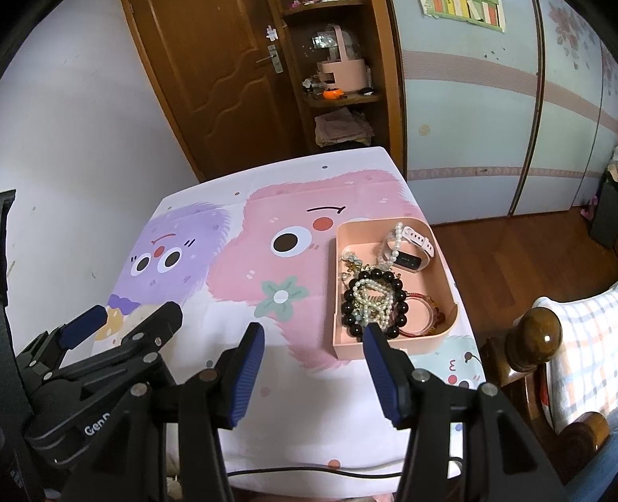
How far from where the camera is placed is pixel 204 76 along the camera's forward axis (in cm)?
110.5

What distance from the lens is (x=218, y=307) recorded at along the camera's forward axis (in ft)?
1.100

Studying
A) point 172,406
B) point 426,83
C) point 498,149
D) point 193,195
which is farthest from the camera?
point 498,149

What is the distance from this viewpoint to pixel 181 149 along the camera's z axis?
4.720ft

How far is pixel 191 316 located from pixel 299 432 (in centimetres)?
23.4

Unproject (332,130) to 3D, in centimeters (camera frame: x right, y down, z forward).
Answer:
(12.1, -62.7, 114.8)

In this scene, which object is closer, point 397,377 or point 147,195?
point 397,377

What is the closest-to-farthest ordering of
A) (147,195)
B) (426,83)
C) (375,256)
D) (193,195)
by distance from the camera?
(375,256) → (193,195) → (426,83) → (147,195)

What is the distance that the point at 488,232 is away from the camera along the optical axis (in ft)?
3.650

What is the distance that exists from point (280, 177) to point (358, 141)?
2.535ft

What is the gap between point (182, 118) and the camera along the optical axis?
4.242 ft

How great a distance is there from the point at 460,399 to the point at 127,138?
1502 millimetres

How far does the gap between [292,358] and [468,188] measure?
1.213 metres

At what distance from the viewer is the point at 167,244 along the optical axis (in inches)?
19.01

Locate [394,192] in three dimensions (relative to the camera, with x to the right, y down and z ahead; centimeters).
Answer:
(16.0, -11.1, 43.0)

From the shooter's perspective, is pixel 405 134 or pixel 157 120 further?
pixel 157 120

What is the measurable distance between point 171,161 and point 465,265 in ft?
5.972

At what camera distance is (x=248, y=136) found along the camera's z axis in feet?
4.757

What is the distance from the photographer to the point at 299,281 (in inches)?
13.30

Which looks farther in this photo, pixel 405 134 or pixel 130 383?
pixel 405 134

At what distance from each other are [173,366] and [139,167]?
1240 mm

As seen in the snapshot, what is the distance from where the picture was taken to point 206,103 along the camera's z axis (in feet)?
4.084

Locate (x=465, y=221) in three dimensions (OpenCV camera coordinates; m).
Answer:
(0.894, -0.183, 1.187)
